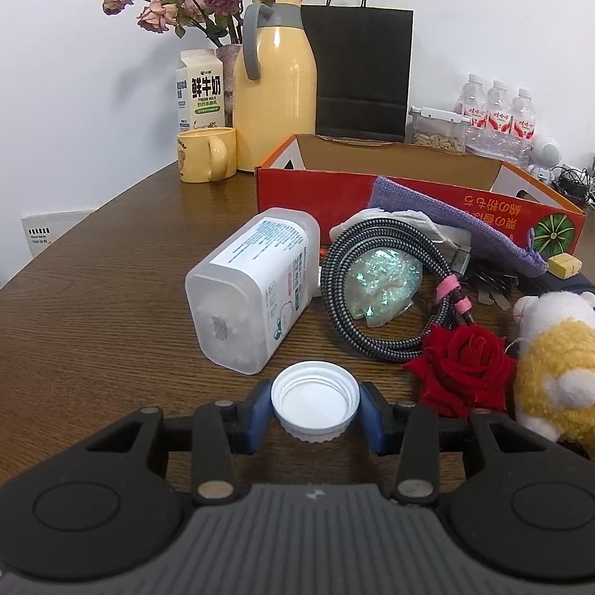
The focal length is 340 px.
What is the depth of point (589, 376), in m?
0.112
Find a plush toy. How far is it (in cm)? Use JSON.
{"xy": [576, 391], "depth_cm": 11.4}
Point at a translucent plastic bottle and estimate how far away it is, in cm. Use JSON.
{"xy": [470, 104], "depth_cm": 59.8}
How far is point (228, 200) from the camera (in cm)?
41.3
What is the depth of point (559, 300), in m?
0.172
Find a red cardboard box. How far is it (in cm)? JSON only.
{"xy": [320, 176], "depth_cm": 26.8}
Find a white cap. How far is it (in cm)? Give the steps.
Position in the image: (315, 397)
Edge pixels: (315, 361), (315, 442)
Size in the image = 442 - 361 = 81 px
Actual size: about 3.7 cm
Distance from the camera = focal length * actual size / size in the image = 340 * 3.7 / 81 = 15.5 cm
